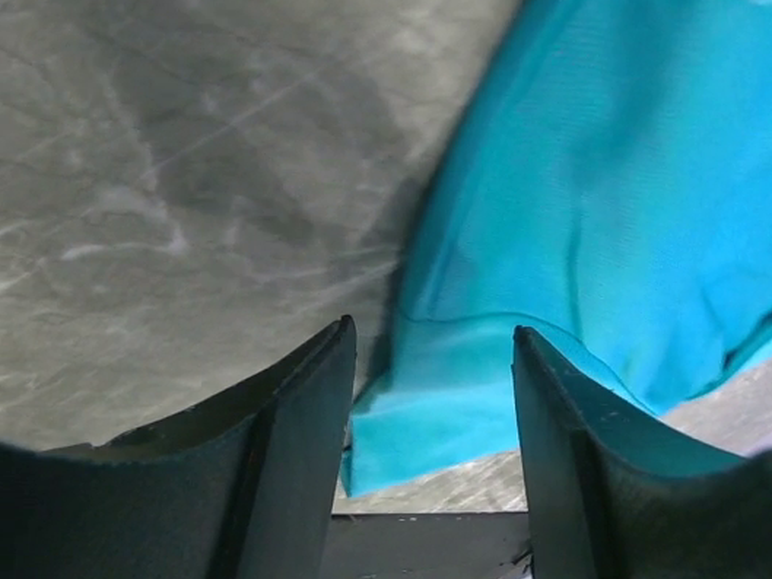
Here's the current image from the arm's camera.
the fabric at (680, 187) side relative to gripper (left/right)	right
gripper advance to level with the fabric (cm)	4
